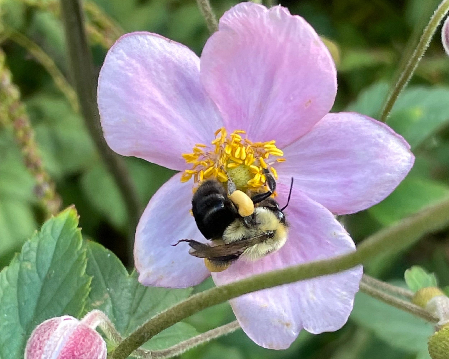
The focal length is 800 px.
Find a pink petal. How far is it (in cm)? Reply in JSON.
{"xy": [302, 295], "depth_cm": 12.5}
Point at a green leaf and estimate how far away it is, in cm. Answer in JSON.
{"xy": [131, 298], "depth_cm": 13.2}
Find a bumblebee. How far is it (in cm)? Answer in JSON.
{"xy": [237, 224], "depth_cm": 11.8}
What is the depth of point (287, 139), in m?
0.131
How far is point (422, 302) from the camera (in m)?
0.134
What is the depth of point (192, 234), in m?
0.132
